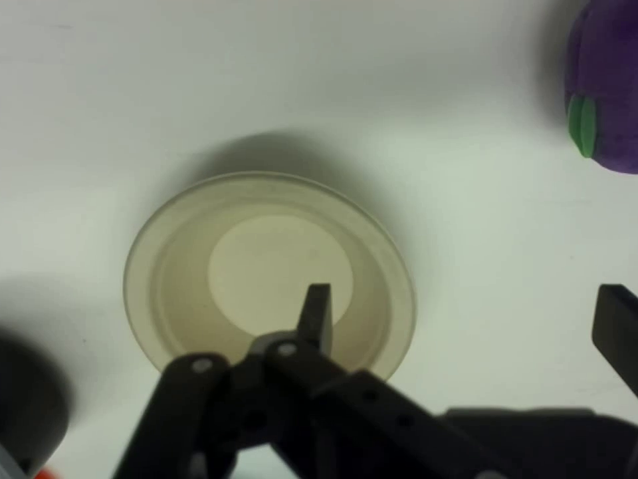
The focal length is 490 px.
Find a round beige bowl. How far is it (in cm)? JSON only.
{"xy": [258, 233], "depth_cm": 28.5}
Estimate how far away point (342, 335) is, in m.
0.302
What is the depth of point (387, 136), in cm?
26.2
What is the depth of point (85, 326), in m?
0.315
